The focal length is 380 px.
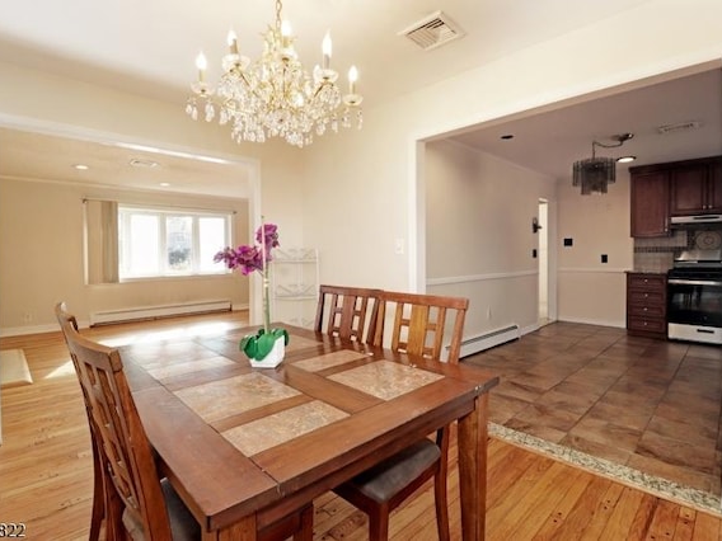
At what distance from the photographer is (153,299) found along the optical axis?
23.0ft

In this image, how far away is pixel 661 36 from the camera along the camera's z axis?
1.84 metres

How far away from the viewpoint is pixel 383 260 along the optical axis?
3.22 metres

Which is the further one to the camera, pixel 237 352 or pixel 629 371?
pixel 629 371

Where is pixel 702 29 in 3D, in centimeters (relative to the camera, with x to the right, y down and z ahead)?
(155, -109, 173)

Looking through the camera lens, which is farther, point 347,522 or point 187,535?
point 347,522

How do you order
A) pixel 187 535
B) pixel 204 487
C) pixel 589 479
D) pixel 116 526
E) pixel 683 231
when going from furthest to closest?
pixel 683 231 → pixel 589 479 → pixel 116 526 → pixel 187 535 → pixel 204 487

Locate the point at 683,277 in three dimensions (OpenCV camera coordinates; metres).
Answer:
(4.06, 0.09, 4.81)

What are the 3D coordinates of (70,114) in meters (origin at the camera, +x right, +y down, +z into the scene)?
(-1.99, -1.07, 2.64)

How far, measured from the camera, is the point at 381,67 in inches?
99.9

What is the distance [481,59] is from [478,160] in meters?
2.16

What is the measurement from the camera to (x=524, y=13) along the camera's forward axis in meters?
1.96

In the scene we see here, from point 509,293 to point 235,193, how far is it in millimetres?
5282

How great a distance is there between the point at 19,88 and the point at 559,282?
683 centimetres

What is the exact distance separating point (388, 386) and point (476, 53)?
2115 millimetres

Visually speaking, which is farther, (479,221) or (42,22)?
(479,221)

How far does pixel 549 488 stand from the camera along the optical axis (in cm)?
195

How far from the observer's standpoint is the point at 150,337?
218 inches

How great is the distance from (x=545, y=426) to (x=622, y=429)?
18.7 inches

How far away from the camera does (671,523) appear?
5.49 ft

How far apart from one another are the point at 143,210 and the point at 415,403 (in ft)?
23.6

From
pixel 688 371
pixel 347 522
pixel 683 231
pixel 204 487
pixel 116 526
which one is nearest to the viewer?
pixel 204 487

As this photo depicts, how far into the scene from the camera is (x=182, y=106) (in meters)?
3.13
